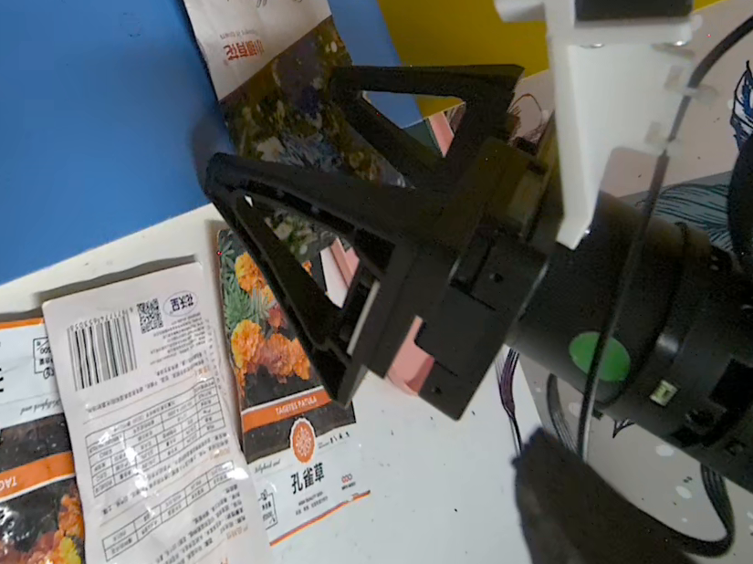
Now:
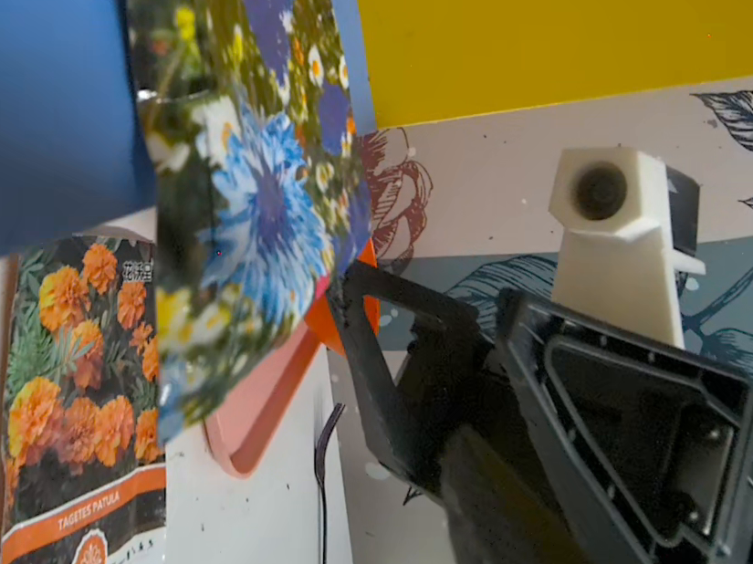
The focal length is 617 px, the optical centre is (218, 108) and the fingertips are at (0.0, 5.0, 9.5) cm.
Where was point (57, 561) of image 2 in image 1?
[280, 434]
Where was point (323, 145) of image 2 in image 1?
[353, 142]
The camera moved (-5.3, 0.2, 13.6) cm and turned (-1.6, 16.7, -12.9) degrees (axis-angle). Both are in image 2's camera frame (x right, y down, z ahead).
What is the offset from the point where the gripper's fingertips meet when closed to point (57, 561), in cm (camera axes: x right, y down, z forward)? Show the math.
Match in image 1: (280, 434)
Lens distortion: small
Without the rotation = (280, 434) rotated by (1.6, -16.7, 12.9) degrees = (26, 407)
Parallax in y = 407 − 561 = -154 px
Pixels from centre = 407 − 108 = 299 px
Depth = (focal length × move down − pixels from centre × move ahead) ÷ parallax = (617 × 0.2 − 299 × 13.6) ÷ (-154) = (123.4 − 4066.4) ÷ (-154) = -3943 ÷ (-154) = 25.6 cm
Right of the camera ≈ -6.7 cm
Down from the camera ≈ 17.7 cm
Offset = (right, down, depth) − fingertips = (-6.7, 17.7, 25.6) − (0.0, 5.0, 9.5) = (-6.7, 12.7, 16.1) cm
If I closed now, would that point be between the fingertips? no
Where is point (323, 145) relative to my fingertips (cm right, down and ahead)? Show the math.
Match in image 1: (353, 142)
Lens distortion: small
Without the rotation = (353, 142) rotated by (1.6, -16.7, 12.9) degrees = (164, 133)
Parallax in x = 164 − 323 = -159 px
Pixels from centre = 164 − 218 = -54 px
Depth = (focal length × move right − pixels from centre × move ahead) ÷ parallax = (617 × (-5.3) − (-54) × 13.6) ÷ (-159) = (-3270.1 − (-734.4)) ÷ (-159) = -2535.7 ÷ (-159) = 15.9 cm
Right of the camera = (x − centre x) × depth ÷ focal length = (323 − 218) × 15.9 ÷ 617 = 2.7 cm
Down from the camera = (y − centre y) × depth ÷ focal length = (145 − 108) × 15.9 ÷ 617 = 1.0 cm
Offset = (right, down, depth) − fingertips = (2.7, 1.0, 15.9) − (0.0, 5.0, 9.5) = (2.7, -4.0, 6.4) cm
If I closed now, would that point be between the fingertips? no
